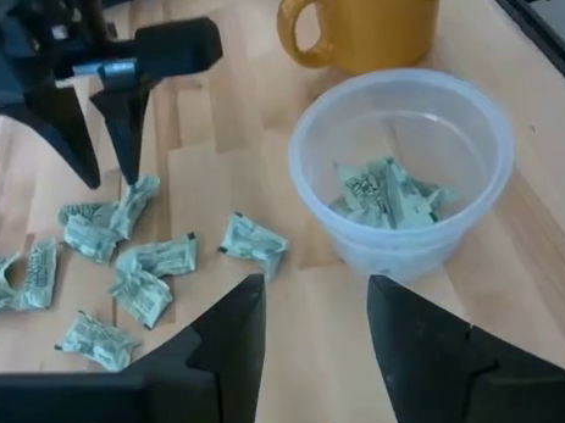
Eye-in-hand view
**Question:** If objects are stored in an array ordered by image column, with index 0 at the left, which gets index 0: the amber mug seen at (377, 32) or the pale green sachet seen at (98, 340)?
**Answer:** the pale green sachet

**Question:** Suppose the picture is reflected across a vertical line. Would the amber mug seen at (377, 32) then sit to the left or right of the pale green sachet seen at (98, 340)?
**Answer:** left

